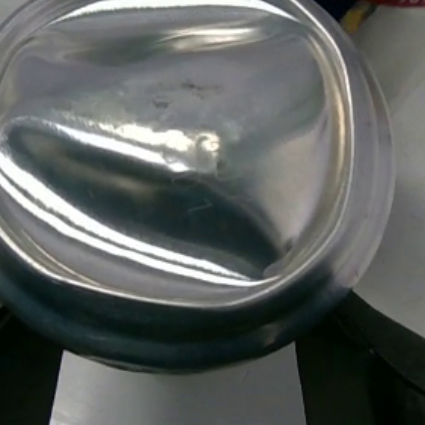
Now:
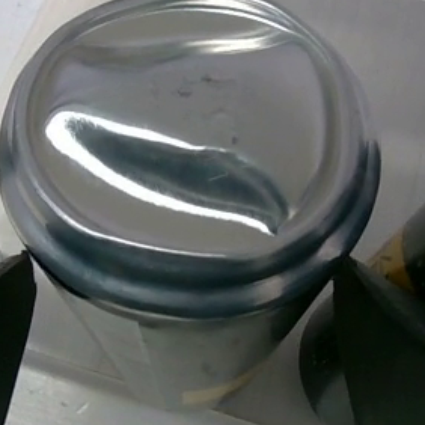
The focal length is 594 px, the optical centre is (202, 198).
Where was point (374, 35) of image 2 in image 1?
out of view
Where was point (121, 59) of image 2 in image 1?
moved
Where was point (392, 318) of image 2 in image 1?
on the gripper
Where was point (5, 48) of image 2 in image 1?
out of view
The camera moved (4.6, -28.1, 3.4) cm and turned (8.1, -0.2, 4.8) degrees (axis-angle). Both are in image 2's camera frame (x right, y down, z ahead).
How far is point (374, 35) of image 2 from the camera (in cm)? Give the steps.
Same point in image 1: out of view, so can't triangulate
Depth ≈ 26.2 cm
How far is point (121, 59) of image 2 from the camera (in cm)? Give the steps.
Same point in image 1: it moved, so can't triangulate
Depth ≈ 10.0 cm
